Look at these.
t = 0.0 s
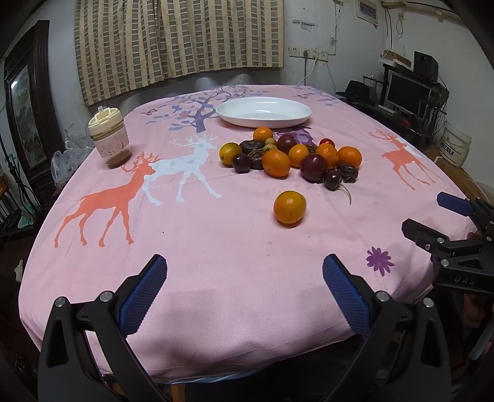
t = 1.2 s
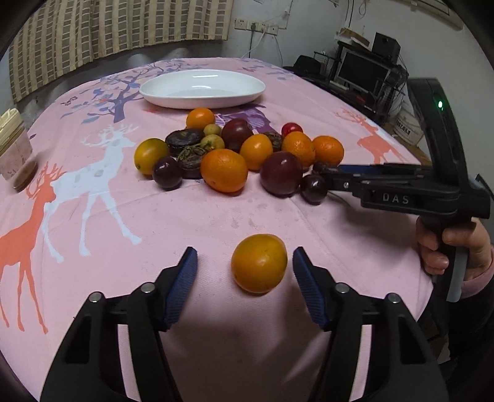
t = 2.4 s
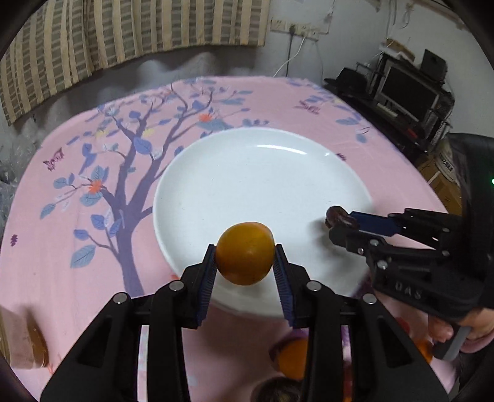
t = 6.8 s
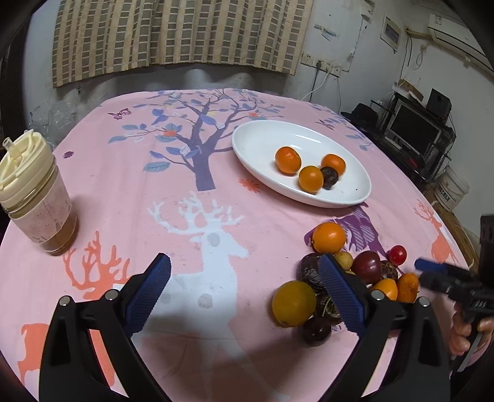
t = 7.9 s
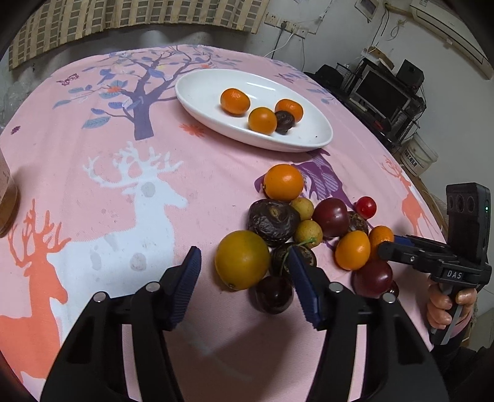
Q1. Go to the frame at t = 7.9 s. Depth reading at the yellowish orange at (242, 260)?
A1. around 0.110 metres

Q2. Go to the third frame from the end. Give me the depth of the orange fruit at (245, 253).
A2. around 0.107 metres

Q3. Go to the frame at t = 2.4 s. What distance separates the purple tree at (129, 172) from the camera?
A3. around 0.239 metres

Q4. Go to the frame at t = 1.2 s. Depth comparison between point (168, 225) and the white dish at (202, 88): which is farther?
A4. the white dish at (202, 88)

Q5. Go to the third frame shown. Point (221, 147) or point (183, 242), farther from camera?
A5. point (221, 147)

